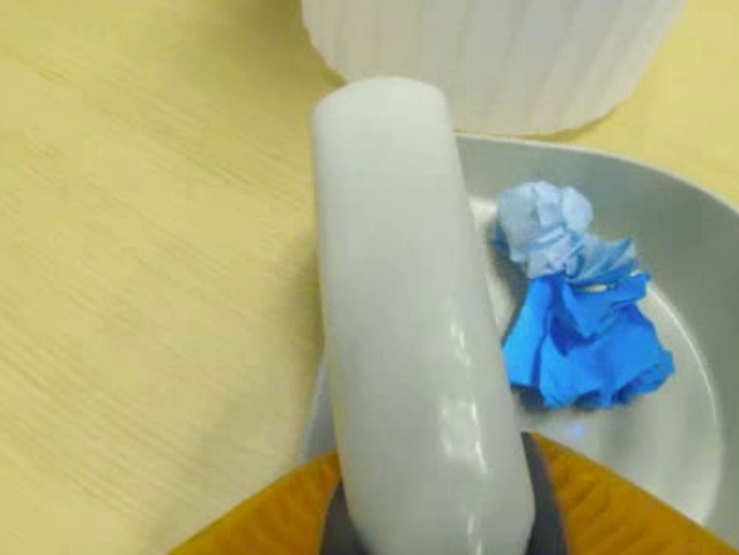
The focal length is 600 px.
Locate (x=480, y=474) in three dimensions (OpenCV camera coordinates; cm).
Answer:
(2.2, 4.8, 11.5)

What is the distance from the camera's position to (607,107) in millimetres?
278

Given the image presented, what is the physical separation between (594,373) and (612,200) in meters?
0.080

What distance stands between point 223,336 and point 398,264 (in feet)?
0.437

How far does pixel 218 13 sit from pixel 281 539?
35.1 centimetres

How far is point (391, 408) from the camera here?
0.402 feet

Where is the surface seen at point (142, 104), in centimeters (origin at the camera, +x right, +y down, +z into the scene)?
(-13.1, -10.5, 30.0)

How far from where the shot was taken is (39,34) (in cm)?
32.9

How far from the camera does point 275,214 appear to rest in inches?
10.67

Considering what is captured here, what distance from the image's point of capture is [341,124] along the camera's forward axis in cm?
14.8

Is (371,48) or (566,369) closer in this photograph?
(566,369)

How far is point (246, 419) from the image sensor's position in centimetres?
22.6

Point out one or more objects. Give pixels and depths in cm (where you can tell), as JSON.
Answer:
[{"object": "dustpan", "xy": [732, 321], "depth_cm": 21.0}, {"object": "balls", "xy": [581, 332]}, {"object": "grey broom", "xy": [404, 286], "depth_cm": 13.1}]

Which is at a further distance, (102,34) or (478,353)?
(102,34)

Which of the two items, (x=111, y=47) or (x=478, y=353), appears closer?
(x=478, y=353)

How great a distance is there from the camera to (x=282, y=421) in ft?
0.744

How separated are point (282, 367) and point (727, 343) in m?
0.184

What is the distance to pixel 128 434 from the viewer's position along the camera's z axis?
0.717 ft
